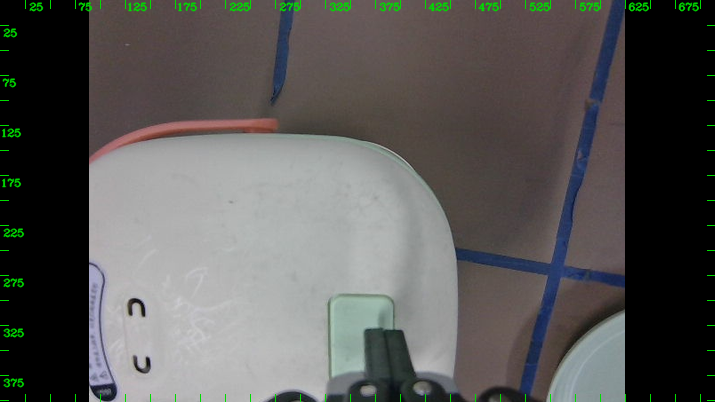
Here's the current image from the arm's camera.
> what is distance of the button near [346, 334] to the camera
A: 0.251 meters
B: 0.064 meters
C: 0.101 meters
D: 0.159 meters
D
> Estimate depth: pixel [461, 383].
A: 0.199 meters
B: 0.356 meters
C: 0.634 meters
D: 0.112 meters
B
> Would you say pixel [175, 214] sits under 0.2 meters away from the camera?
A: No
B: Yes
B
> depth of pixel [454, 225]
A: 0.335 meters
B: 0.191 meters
A
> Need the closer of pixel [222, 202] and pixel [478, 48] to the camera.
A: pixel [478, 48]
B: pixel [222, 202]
B
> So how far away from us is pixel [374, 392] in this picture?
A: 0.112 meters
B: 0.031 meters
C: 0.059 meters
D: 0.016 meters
A
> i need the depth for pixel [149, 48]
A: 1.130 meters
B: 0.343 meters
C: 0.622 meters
B
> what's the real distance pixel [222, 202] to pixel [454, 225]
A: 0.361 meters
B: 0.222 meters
B
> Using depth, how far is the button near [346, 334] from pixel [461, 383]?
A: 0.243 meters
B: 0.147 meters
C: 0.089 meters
A
